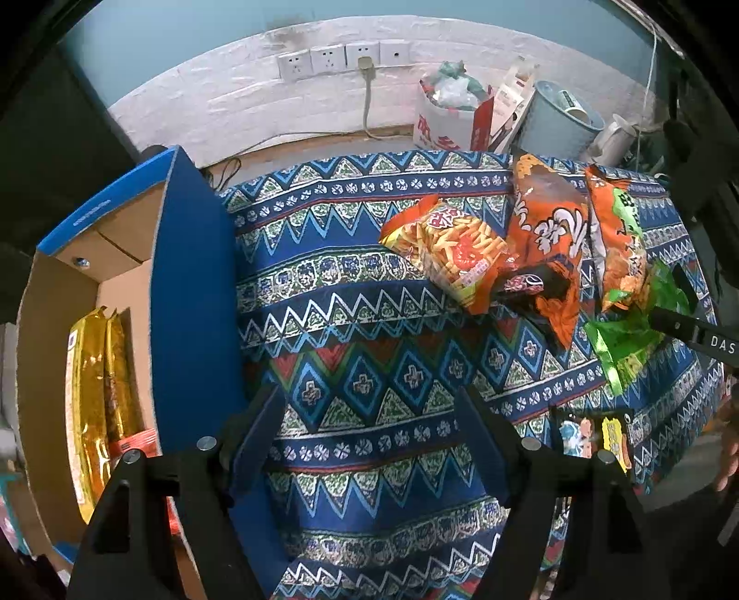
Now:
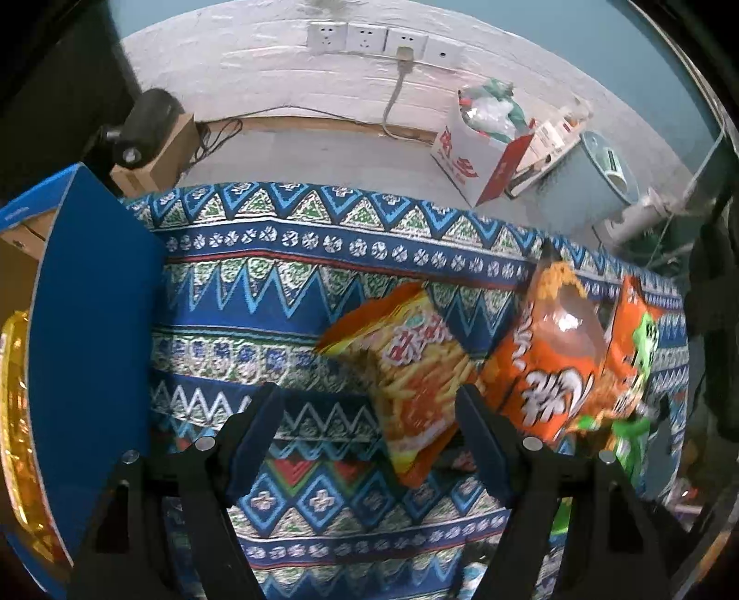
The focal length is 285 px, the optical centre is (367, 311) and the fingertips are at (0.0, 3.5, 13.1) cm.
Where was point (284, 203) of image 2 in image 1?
[325, 169]
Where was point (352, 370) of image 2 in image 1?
[408, 260]
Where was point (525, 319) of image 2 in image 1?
[518, 199]
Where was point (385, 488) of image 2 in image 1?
[463, 355]
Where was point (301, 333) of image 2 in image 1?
[363, 244]
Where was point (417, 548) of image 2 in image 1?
[509, 419]
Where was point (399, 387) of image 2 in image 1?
[445, 240]
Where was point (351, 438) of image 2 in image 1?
[422, 314]
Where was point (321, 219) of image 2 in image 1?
[355, 174]
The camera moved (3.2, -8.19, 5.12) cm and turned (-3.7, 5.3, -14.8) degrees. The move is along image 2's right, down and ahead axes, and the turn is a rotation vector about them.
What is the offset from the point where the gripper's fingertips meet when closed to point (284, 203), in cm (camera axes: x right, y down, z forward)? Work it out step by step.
Same point in image 1: (325, 169)
Lens distortion: too large to triangulate
Estimated depth ≈ 17.4 cm
Right of the camera ≈ -5.5 cm
Down from the camera ≈ -7.2 cm
From the fingertips = (right, down, depth) - fingertips = (-5.5, -7.2, 17.4) - (0.0, 3.5, 13.1) = (-5.5, -10.7, 4.3) cm
If I closed now, would that point be between the fingertips? no
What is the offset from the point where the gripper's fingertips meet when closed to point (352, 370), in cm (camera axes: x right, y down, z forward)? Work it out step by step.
Same point in image 1: (408, 260)
Lens distortion: small
Without the rotation = (408, 260) rotated by (3.7, -5.3, 14.8) degrees = (396, 251)
Disparity in y = 251 - 370 = -119 px
Pixels from centre = 251 - 311 = -60 px
Depth = (focal length · move down - pixels from centre · move ahead) / disparity = (285 · (-8.19) - (-60) · 5.12) / (-119) = (-2334.15 - (-307.2)) / (-119) = -2026.95 / (-119) = 17.0 cm
Right of the camera = (x - centre x) · depth / focal length = (352 - 367) · 17.0 / 285 = -0.9 cm
Down from the camera = (y - centre y) · depth / focal length = (370 - 311) · 17.0 / 285 = 3.5 cm
From the fingertips = (right, down, depth) - fingertips = (-0.9, 3.5, 17.0) - (0.0, 3.5, 13.1) = (-0.9, 0.0, 3.9) cm
If I closed now, would that point be between the fingertips? no
